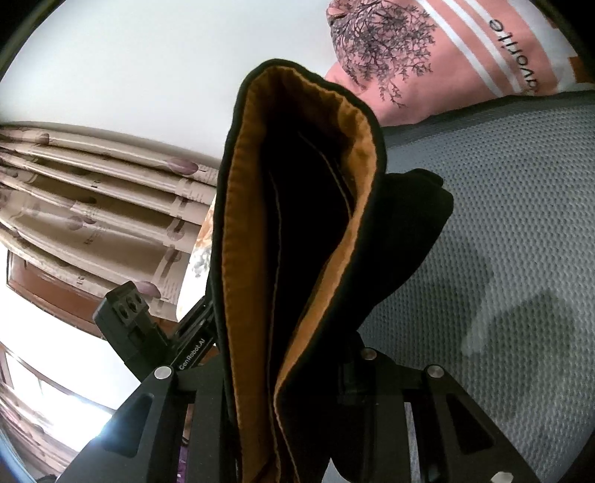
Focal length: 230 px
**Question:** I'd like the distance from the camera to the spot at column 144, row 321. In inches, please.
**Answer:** 7 inches

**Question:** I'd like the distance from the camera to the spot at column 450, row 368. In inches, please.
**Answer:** 5 inches

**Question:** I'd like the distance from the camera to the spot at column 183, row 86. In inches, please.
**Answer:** 17 inches

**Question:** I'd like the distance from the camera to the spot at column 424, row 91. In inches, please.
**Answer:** 6 inches

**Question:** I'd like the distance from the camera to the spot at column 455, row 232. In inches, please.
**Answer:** 6 inches

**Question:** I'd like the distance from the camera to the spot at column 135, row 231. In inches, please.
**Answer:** 30 inches

